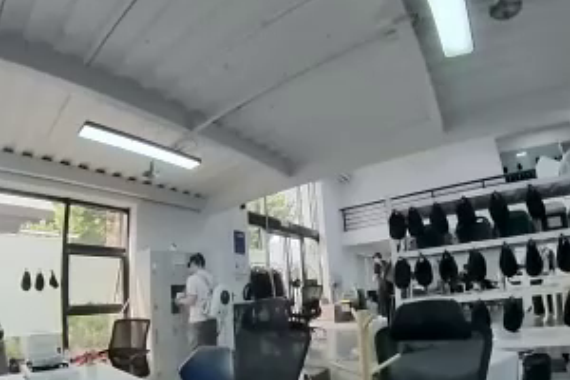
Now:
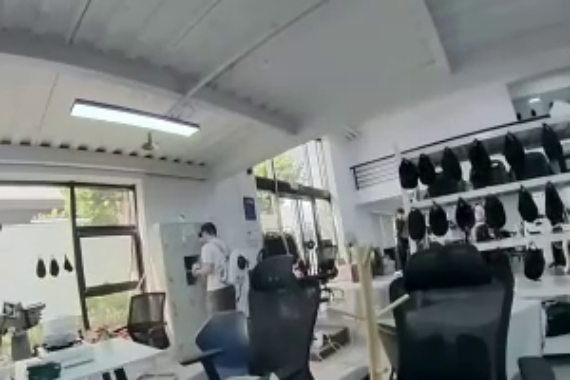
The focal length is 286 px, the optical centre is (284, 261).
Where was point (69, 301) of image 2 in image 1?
[50, 317]
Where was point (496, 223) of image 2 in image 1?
[479, 275]
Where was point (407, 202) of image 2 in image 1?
[394, 251]
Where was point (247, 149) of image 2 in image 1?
[244, 185]
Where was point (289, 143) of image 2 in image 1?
[285, 183]
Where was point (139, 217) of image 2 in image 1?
[130, 241]
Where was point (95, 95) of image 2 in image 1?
[105, 120]
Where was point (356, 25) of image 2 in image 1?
[359, 81]
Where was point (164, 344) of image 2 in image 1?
[143, 373]
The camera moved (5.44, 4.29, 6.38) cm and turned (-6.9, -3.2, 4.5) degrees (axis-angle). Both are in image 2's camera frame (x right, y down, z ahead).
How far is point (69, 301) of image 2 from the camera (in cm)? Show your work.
Match in image 1: (50, 317)
Lens distortion: too large to triangulate
Depth ≈ 326.5 cm
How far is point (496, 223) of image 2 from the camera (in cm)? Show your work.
Match in image 1: (479, 275)
Lens distortion: too large to triangulate
Depth ≈ 184.2 cm
